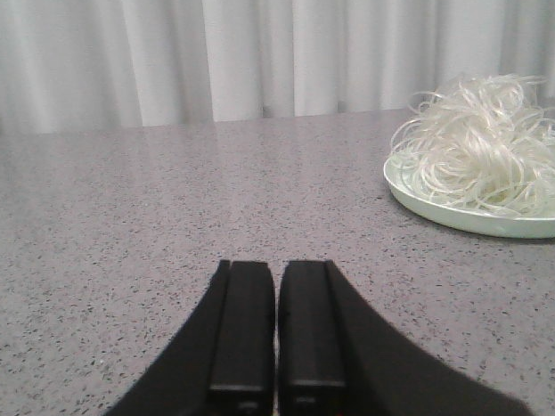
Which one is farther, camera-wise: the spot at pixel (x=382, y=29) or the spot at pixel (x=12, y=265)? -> The spot at pixel (x=382, y=29).
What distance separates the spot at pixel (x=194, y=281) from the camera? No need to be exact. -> Around 284 millimetres.
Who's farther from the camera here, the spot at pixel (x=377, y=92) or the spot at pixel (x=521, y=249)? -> The spot at pixel (x=377, y=92).
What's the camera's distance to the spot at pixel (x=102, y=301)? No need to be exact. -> Around 273 millimetres.
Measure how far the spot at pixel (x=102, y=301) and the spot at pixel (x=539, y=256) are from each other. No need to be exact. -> Around 276 millimetres.
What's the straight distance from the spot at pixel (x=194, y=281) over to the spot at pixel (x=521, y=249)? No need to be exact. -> Around 215 millimetres.
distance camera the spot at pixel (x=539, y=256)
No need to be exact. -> Around 282 millimetres.
